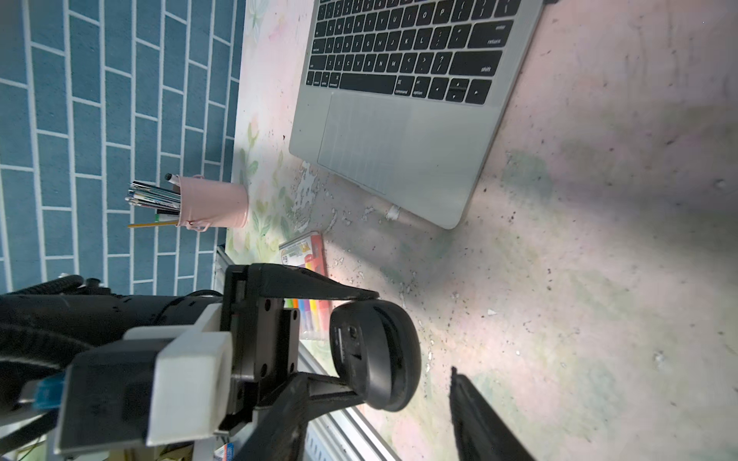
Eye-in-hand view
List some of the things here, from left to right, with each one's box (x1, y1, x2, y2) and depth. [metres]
1. pink bucket: [178, 175, 248, 232], 0.499 m
2. silver laptop: [290, 0, 544, 229], 0.254 m

